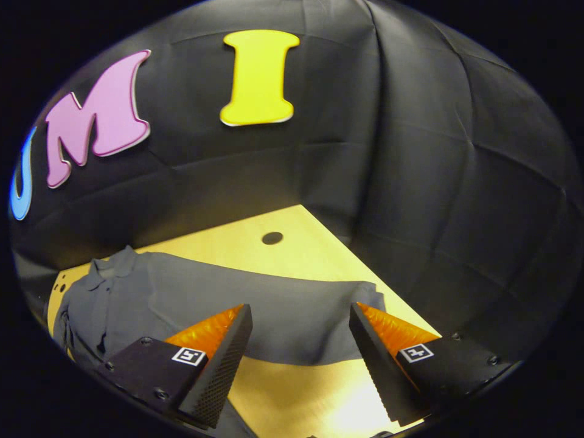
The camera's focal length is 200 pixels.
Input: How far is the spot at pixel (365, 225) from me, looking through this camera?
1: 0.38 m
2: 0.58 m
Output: 2
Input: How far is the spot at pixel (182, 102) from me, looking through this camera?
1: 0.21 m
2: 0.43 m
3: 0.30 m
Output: 3
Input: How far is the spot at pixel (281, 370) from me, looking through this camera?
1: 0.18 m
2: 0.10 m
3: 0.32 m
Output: 1
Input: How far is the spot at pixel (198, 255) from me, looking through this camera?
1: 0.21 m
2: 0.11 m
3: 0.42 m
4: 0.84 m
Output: 3
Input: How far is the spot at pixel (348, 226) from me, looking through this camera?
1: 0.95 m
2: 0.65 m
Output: 2
